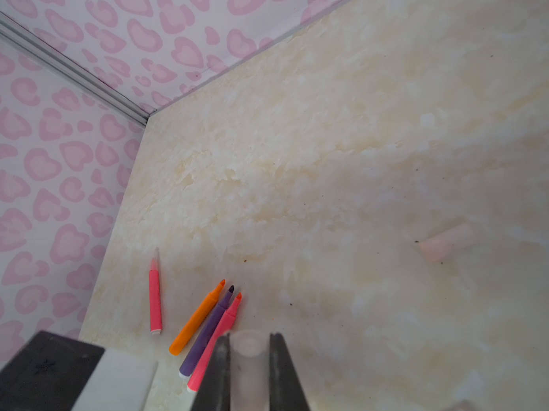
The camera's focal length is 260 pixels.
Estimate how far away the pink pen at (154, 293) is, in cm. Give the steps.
Real span: about 12.5 cm
Opposite edges: (153, 255), (156, 334)
Span in the image = sqrt((156 - 153)^2 + (334 - 255)^2) = 79 px
Distance from the camera = focal length * real span / span in the image = 260 * 12.5 / 79 = 41.1 cm
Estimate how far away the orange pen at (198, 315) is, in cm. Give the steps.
Real span: about 11.7 cm
Opposite edges: (171, 353), (225, 280)
Span in the image = sqrt((225 - 171)^2 + (353 - 280)^2) = 91 px
Distance from the camera = focal length * real span / span in the image = 260 * 11.7 / 91 = 33.4 cm
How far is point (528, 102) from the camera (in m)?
0.21
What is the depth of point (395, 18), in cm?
31.6
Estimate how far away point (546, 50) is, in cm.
21.2
